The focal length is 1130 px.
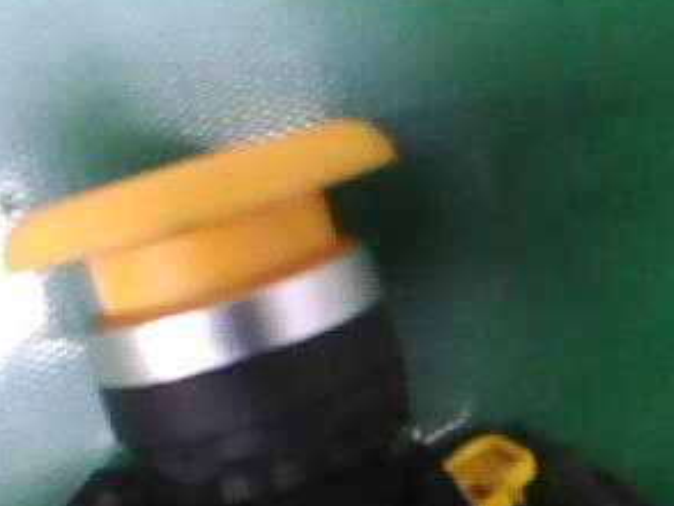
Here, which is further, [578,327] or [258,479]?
[578,327]

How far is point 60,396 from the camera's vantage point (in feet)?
0.414

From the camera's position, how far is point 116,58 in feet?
0.408

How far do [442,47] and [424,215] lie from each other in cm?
1.9

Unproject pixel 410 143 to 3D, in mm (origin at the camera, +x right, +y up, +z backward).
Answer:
(8, 12, -128)

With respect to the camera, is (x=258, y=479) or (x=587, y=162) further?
(x=587, y=162)

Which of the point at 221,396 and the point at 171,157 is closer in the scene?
the point at 221,396

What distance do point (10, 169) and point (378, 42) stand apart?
4.3 cm

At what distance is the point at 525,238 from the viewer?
130mm

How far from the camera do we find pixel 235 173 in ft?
0.330

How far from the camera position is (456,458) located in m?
0.124

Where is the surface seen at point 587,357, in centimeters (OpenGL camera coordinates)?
(2.9, -1.2, -13.2)

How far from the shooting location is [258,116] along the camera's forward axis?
12.6 cm

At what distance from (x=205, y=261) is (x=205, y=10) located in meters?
0.035

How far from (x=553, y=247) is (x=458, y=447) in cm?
2.6

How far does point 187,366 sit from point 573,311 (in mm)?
51

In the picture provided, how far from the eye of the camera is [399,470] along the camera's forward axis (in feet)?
0.362

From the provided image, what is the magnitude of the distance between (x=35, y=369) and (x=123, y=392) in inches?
0.96

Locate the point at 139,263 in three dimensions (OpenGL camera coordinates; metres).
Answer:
(-0.018, -0.001, -0.104)

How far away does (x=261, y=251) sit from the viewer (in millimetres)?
104

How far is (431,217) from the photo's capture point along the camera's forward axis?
0.129 m
